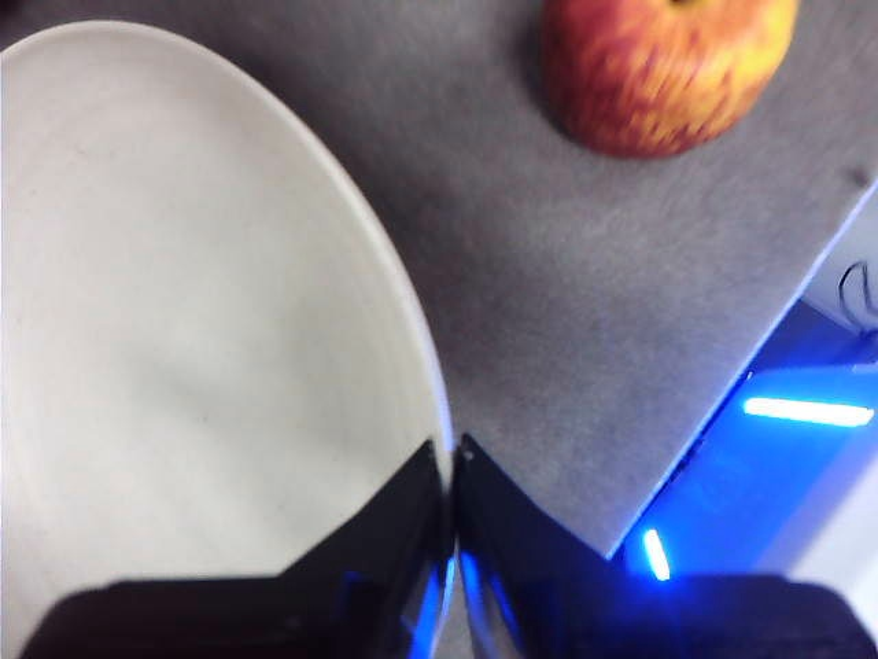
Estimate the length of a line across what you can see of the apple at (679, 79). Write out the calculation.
Actual size ≈ 6.4 cm
Edges: (542, 79), (768, 79)
Size in the image = 768 - 542 = 226 px
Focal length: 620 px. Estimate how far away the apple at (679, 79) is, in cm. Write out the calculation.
Distance from the camera = focal length · actual size / size in the image = 620 · 6.4 / 226 = 17.6 cm
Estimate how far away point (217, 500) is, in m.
0.186
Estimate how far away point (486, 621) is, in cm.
9.2
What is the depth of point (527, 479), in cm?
22.5
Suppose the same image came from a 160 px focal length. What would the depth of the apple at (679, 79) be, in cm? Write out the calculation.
Distance from the camera = focal length · actual size / size in the image = 160 · 6.4 / 226 = 4.5 cm
